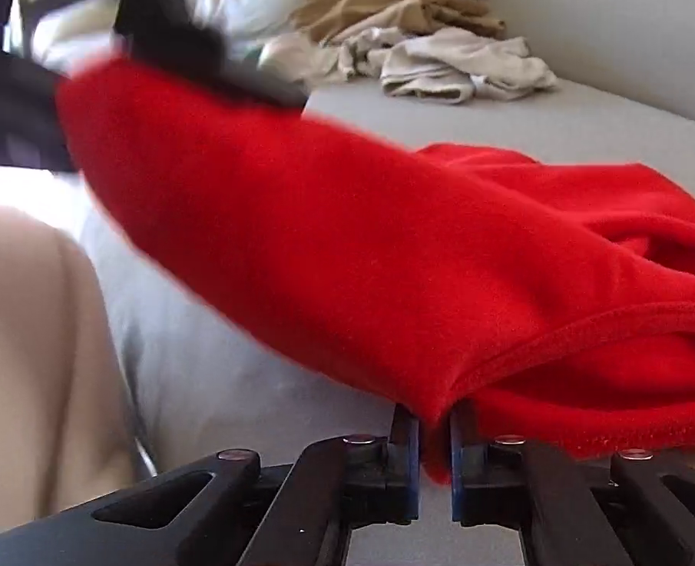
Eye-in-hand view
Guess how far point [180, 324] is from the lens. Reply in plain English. I'd say 300mm.
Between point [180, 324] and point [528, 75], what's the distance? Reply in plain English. About 474mm, straight-line.
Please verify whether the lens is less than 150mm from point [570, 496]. Yes.
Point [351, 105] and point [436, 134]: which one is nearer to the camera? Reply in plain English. That's point [436, 134].
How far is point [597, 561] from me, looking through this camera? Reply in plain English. I'd estimate 58mm.
